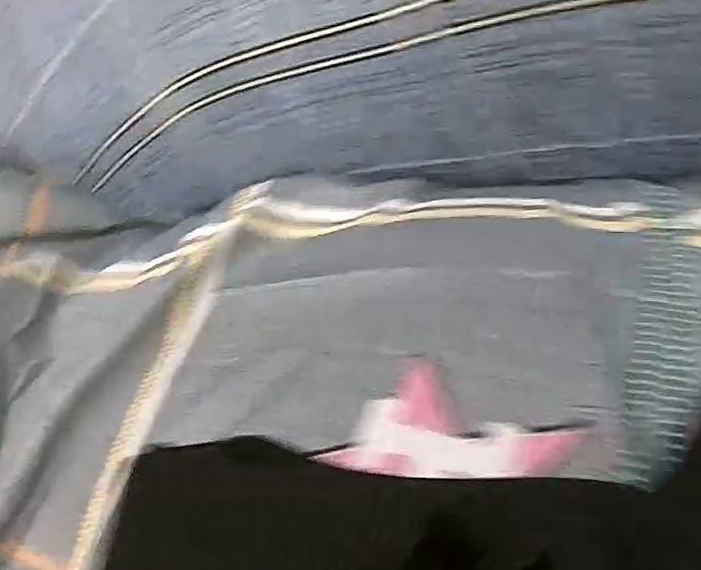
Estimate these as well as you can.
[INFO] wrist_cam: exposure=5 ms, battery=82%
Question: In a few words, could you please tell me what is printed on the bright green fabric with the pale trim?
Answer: The fabric is grey, with a pink and white shape.

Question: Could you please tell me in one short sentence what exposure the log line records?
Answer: The log line records an exposure of 5 ms.

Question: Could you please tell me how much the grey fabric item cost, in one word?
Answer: Unknown

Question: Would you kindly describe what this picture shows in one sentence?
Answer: It is a blurry close view of grey fabric with cream-coloured edging and a pink and white pointed shape, next to a dark blue-grey surface with two thin shiny lines, with a black area along the bottom.

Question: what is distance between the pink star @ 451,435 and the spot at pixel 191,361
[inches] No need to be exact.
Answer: Close to 6in.

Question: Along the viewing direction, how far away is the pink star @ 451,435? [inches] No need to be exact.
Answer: About 8in from the camera.

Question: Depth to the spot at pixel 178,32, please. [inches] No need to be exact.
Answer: Roughly 12in.

